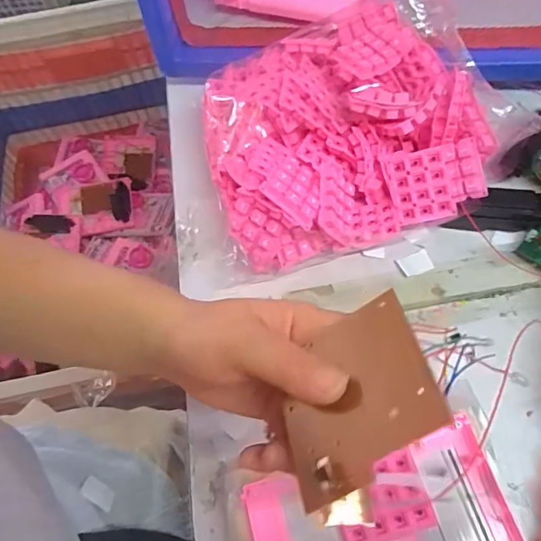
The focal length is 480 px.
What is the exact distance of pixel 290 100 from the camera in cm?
40.5

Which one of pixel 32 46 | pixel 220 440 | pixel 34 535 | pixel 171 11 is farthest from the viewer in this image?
pixel 32 46

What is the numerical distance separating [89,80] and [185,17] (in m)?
0.777

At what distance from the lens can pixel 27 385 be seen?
0.682 m

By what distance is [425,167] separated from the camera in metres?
0.399

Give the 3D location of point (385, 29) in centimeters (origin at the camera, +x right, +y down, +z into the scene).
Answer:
(10.3, -21.4, 41.3)

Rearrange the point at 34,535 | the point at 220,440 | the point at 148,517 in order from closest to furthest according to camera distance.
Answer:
the point at 34,535, the point at 220,440, the point at 148,517

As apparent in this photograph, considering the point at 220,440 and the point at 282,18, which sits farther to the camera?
the point at 282,18

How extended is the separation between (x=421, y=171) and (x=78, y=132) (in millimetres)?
1189

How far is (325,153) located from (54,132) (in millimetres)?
1135

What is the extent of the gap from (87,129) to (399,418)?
1.357 metres

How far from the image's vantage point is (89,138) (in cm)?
136.2

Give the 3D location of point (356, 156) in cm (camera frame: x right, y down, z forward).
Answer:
(7.6, -10.0, 41.5)

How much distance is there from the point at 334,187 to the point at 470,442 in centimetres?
21.6

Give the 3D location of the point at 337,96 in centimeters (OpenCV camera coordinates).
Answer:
(6.2, -15.9, 43.1)

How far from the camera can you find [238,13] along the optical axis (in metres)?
0.543

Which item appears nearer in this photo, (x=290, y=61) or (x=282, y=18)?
(x=290, y=61)

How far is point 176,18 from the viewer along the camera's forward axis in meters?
0.517

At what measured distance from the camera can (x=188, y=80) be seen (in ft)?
1.823

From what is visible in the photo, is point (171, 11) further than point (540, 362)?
Yes

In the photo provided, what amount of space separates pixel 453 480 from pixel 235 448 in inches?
6.27

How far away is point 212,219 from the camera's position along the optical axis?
0.459m

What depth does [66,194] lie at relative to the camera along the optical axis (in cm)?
113.9
